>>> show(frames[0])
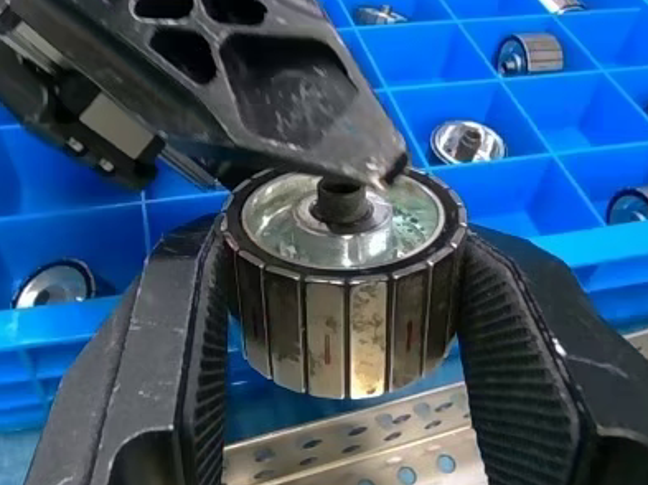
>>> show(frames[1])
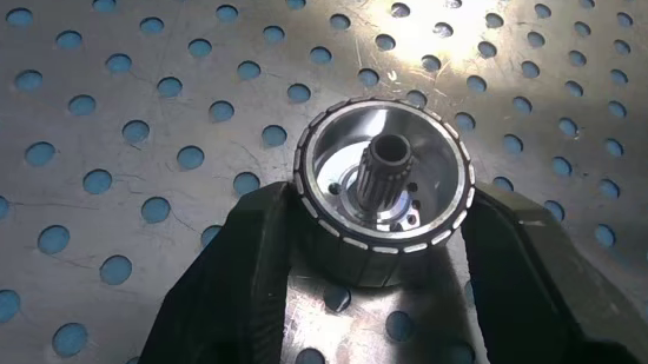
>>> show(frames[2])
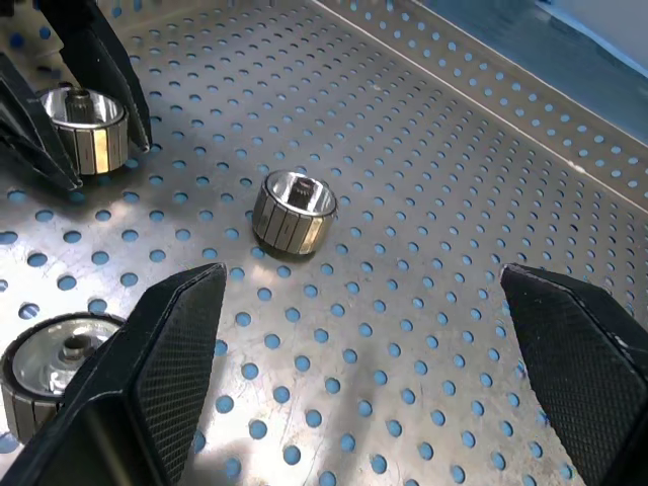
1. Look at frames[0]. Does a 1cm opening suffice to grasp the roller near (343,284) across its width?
nope
